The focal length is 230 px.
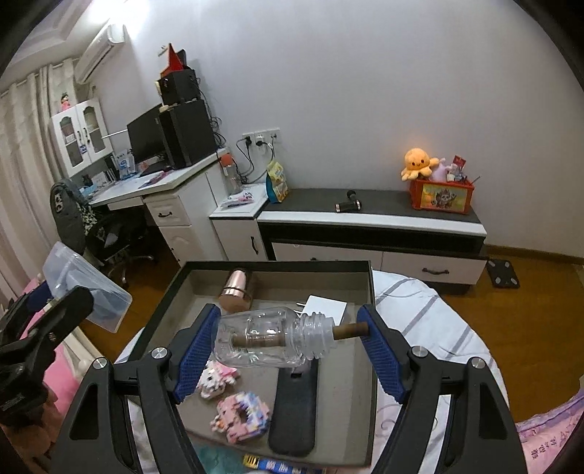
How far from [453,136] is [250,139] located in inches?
46.45

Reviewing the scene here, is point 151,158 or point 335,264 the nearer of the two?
point 335,264

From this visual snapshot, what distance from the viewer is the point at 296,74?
91.7 cm

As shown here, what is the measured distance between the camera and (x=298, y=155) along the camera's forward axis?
4.046 feet

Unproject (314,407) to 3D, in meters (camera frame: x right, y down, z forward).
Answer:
(0.027, 0.157, 0.183)

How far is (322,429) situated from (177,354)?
185 millimetres

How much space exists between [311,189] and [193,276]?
1104 millimetres

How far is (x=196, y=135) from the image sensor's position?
109.6cm

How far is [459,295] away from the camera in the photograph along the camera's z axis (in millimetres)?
964

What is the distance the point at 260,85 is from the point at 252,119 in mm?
223

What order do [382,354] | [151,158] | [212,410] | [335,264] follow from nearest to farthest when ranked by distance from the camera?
[382,354], [212,410], [335,264], [151,158]

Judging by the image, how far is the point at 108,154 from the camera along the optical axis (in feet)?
5.346

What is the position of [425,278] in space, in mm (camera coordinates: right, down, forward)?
(712, 148, 1001)

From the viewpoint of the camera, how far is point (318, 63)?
847mm

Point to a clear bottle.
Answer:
(270,339)

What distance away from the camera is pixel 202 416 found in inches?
7.48

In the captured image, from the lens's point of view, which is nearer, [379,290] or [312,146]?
[379,290]

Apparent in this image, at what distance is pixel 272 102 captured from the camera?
3.480 feet
